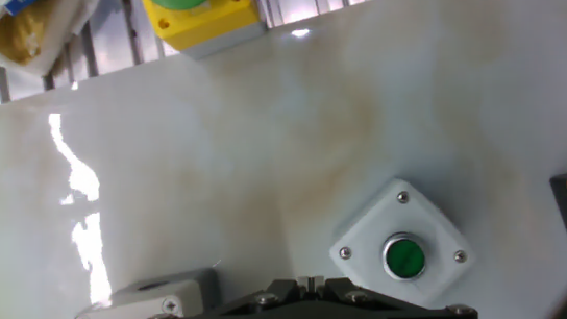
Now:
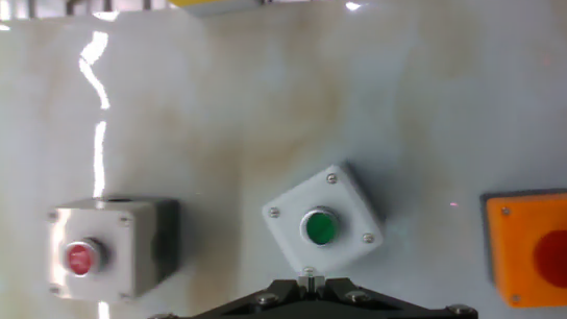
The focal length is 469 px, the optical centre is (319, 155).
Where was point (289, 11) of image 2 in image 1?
[299, 31]
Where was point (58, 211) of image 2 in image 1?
[87, 316]
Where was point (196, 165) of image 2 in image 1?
[229, 223]
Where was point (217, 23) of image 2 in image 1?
[220, 62]
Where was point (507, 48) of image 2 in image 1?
[537, 21]
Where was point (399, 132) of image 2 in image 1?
[447, 135]
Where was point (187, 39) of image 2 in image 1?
[189, 86]
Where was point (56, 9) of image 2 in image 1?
[33, 86]
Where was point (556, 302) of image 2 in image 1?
out of view
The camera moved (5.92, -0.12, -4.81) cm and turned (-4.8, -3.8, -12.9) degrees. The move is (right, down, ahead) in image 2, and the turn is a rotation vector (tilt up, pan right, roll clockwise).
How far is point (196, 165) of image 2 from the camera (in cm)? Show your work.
Same point in image 1: (229, 223)
Lens distortion: small
With the camera's turn undone = (229, 223) rotated by (4.8, 3.8, 12.9) degrees = (253, 165)
Shift in x = 253 - 196 = 57 px
Pixels from centre = 253 - 319 = -66 px
Depth = (focal length * move right - pixels from centre * move ahead) / shift = (469 * 5.92 - (-66) * (-4.81)) / 57 = (2776.48 - 317.46) / 57 = 2459.02 / 57 = 43.1 cm
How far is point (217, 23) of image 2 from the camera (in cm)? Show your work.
Same point in image 1: (220, 62)
Lens distortion: small
With the camera's turn undone = (220, 62) rotated by (4.8, 3.8, 12.9) degrees = (278, 5)
Shift in x = 278 - 217 = 61 px
Pixels from centre = 278 - 319 = -41 px
Depth = (focal length * move right - pixels from centre * move ahead) / shift = (469 * 5.92 - (-41) * (-4.81)) / 61 = (2776.48 - 197.21) / 61 = 2579.27 / 61 = 42.3 cm
